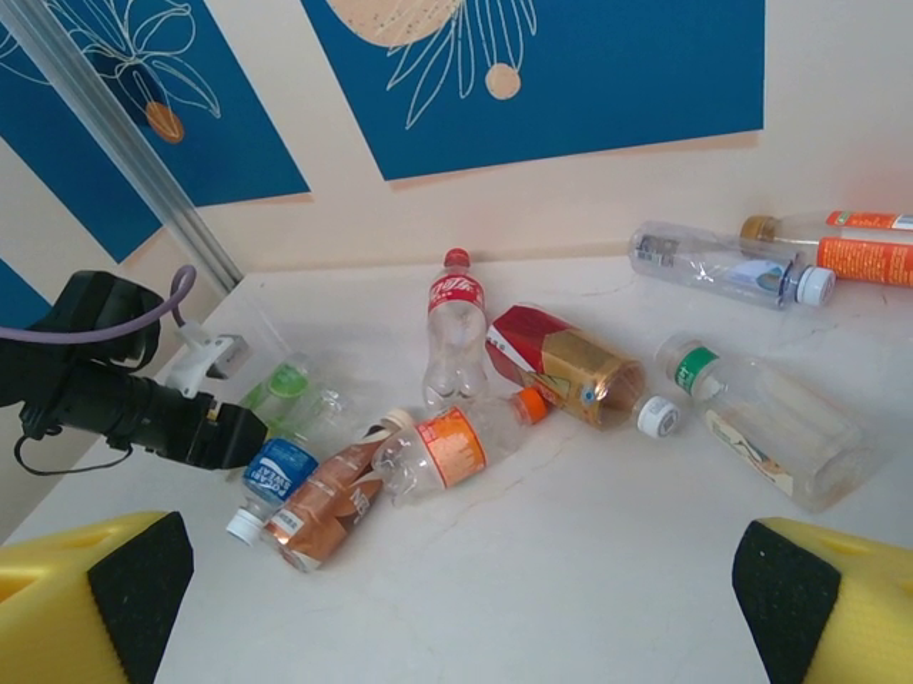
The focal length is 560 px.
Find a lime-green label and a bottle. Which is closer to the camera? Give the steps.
Lime-green label: pixel (692, 364), depth ≈ 43.9 cm
Bottle: pixel (752, 271), depth ≈ 50.5 cm
Compare the depths: 43.9 < 50.5
Closer to the camera: lime-green label
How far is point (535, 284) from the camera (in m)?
0.650
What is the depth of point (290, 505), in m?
0.458
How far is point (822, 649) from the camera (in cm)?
7.3
